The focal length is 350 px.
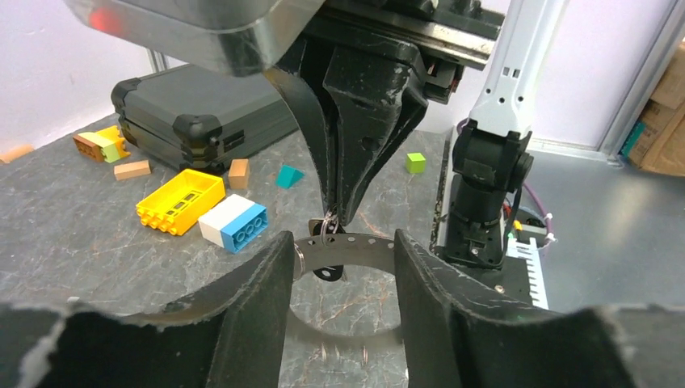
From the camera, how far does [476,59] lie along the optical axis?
0.301 ft

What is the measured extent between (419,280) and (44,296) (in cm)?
45.3

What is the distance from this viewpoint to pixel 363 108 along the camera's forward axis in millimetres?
107

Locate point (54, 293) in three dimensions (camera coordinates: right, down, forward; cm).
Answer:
(-31.9, 10.7, 37.6)

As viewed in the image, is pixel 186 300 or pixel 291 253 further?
pixel 291 253

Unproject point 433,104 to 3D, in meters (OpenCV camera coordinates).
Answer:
(0.179, -0.189, 0.729)

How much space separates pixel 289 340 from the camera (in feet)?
1.125

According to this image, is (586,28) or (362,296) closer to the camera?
(362,296)

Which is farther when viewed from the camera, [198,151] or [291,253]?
[198,151]

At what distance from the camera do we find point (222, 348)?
0.063 metres

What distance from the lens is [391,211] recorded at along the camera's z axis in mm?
512

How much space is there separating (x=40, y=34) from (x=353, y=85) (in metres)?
0.800

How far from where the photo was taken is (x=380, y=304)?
380 mm

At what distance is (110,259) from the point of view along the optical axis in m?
0.417

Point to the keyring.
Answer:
(325, 224)

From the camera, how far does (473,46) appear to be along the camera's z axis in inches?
3.57

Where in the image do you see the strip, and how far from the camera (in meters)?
[355, 246], 0.196 meters

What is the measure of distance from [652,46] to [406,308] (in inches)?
28.35

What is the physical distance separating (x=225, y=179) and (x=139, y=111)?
165mm
